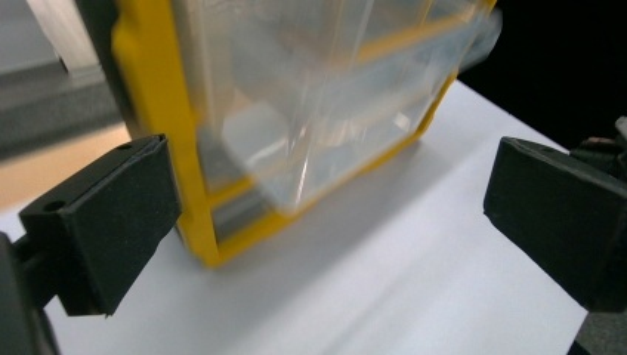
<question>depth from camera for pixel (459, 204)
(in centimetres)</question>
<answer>Approximately 46 cm.</answer>
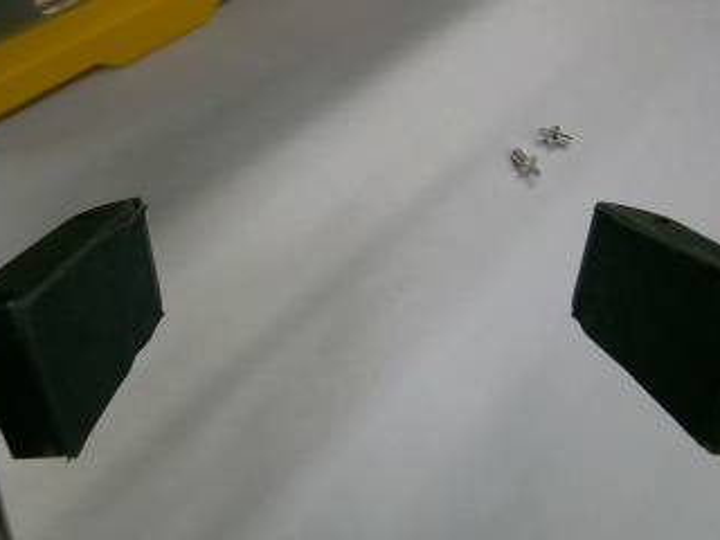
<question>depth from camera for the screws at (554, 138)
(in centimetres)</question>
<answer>Approximately 24 cm.</answer>
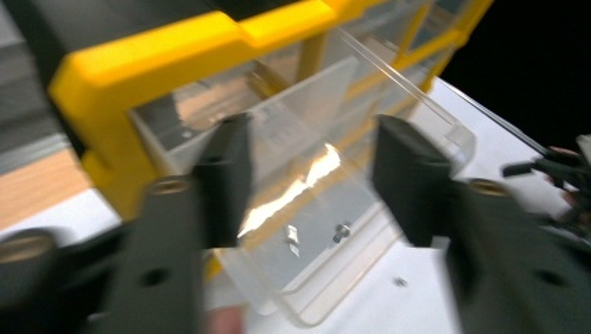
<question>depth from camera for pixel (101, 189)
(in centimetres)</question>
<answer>Approximately 13 cm.</answer>
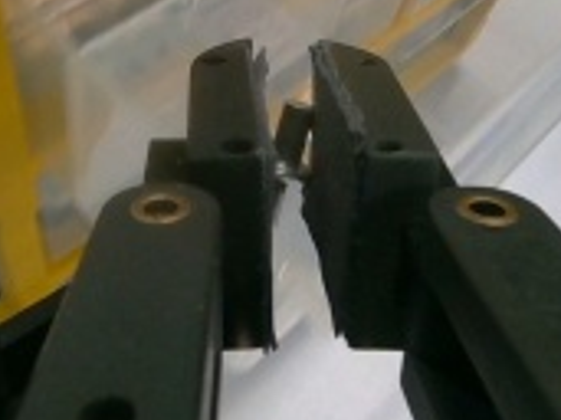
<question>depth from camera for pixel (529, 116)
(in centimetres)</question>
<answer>Approximately 17 cm.</answer>
